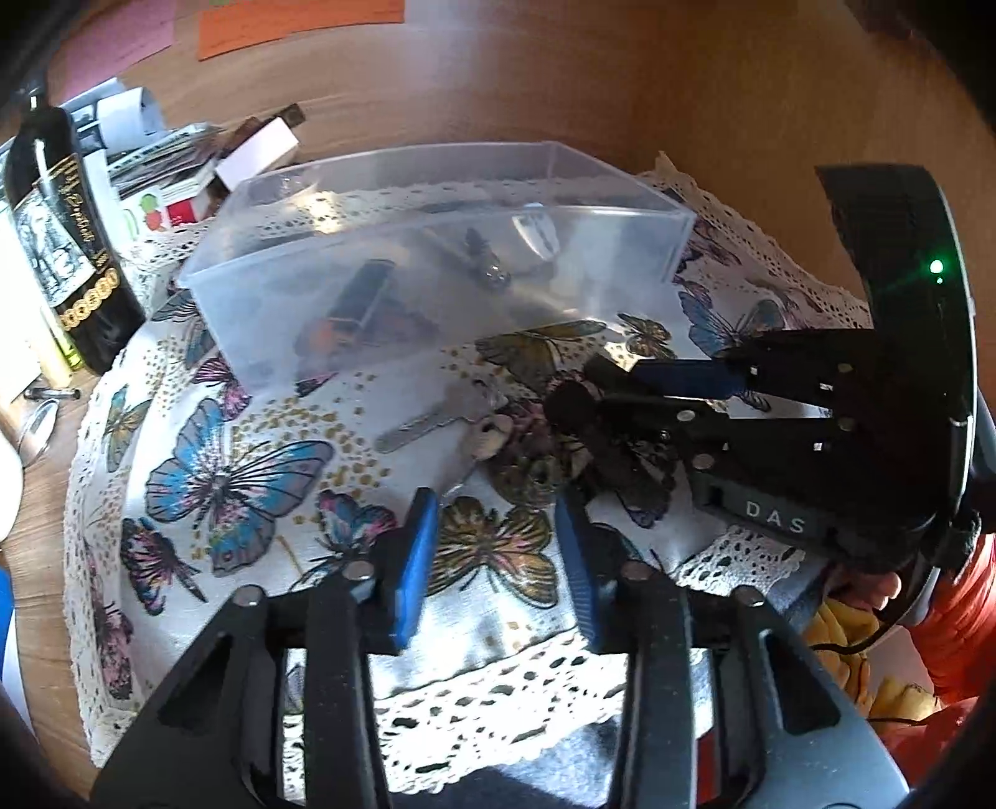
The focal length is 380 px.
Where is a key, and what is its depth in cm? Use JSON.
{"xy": [472, 400], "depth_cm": 17.2}
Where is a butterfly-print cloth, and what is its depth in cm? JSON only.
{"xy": [198, 493], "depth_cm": 12.5}
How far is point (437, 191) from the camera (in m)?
0.277
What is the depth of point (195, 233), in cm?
21.1
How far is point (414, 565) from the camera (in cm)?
8.4
